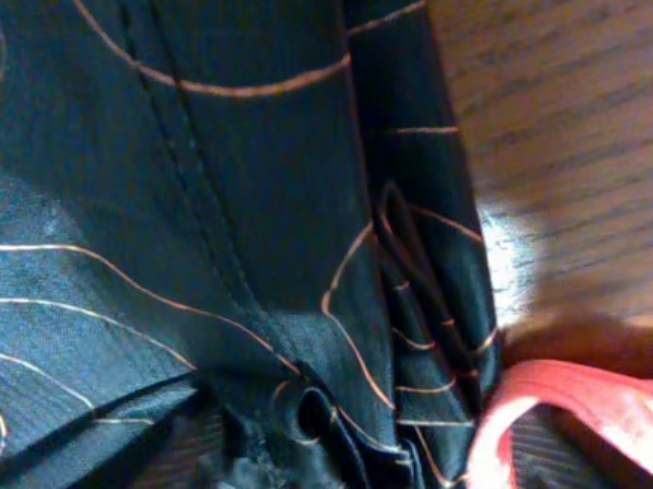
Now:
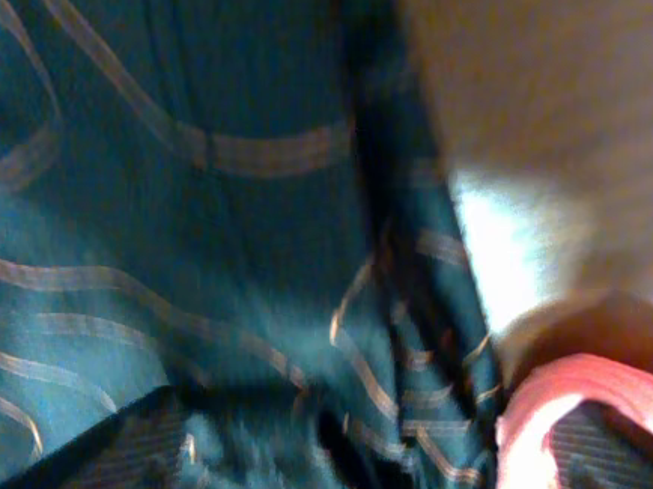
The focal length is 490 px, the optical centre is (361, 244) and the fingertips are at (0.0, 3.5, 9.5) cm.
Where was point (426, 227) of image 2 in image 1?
[437, 200]
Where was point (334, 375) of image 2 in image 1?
[323, 363]
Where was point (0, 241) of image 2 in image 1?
out of view
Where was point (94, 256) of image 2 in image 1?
[55, 229]
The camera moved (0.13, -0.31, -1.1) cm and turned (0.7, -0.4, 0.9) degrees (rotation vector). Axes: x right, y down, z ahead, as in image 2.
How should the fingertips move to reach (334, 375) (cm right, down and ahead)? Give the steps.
Match in image 1: (323, 363)
Lens distortion: small
With the camera's turn undone = (323, 363) rotated by (-0.7, 0.4, -0.9) degrees = (328, 370)
Shift in x = 328 − 334 = -6 px, too small to triangulate
Depth by eye ≈ 8.8 cm
Right of the camera = (x − centre x) × depth ÷ focal length = (334 − 361) × 8.8 ÷ 490 = -0.5 cm
Down from the camera = (y − centre y) × depth ÷ focal length = (375 − 244) × 8.8 ÷ 490 = 2.4 cm
Offset = (right, down, depth) − fingertips = (-0.5, 2.4, 8.8) − (0.0, 3.5, 9.5) = (-0.5, -1.1, -0.7) cm
Between the fingers? maybe
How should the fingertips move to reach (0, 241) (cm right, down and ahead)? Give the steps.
Match in image 1: out of view, so can't triangulate
Depth by eye ≈ 7.9 cm
Right of the camera = (x − centre x) × depth ÷ focal length = (0 − 361) × 7.9 ÷ 490 = -5.8 cm
Down from the camera = (y − centre y) × depth ÷ focal length = (241 − 244) × 7.9 ÷ 490 = 0.0 cm
Offset = (right, down, depth) − fingertips = (-5.8, 0.0, 7.9) − (0.0, 3.5, 9.5) = (-5.8, -3.5, -1.6) cm
Between the fingers? no
